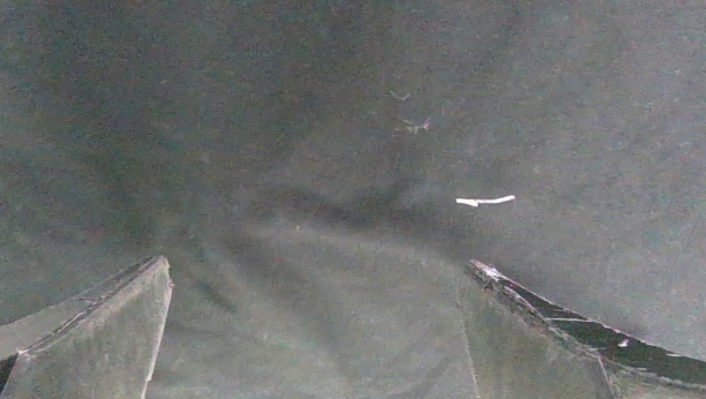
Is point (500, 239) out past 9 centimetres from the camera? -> yes
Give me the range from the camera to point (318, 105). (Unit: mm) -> 151 millimetres, roughly.
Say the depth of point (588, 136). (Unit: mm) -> Point (588, 136) sits about 183 millimetres away.
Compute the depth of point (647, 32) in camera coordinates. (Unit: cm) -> Close to 17 centimetres.
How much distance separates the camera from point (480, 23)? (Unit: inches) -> Roughly 6 inches from the viewpoint.
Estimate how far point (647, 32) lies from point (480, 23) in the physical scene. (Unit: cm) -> I'd say 6 centimetres.
